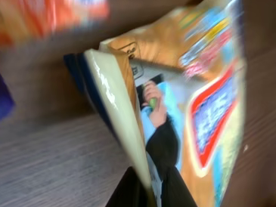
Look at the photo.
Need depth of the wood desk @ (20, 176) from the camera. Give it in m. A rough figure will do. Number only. 0.17
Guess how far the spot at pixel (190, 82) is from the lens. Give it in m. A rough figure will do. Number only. 0.20
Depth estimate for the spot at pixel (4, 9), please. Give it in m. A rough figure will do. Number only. 0.12
